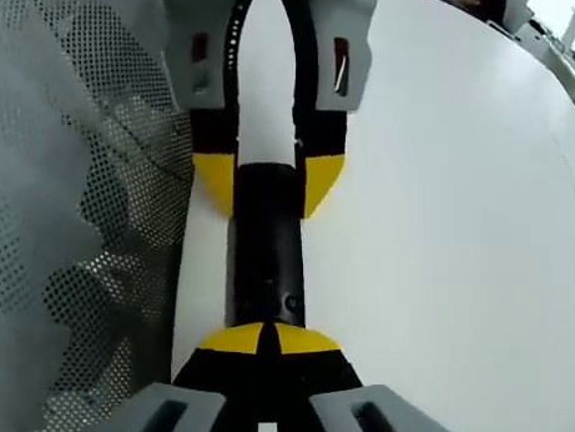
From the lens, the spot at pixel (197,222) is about 160 millimeters away.
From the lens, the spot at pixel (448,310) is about 154 millimeters away.
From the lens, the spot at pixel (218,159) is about 123 millimeters away.
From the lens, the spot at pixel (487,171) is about 206 millimeters away.
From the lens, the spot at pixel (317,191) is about 144 millimeters away.
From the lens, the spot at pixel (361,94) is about 112 millimeters away.
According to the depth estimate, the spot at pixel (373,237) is 169 millimeters from the camera.
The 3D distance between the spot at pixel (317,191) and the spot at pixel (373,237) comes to 56 millimeters.
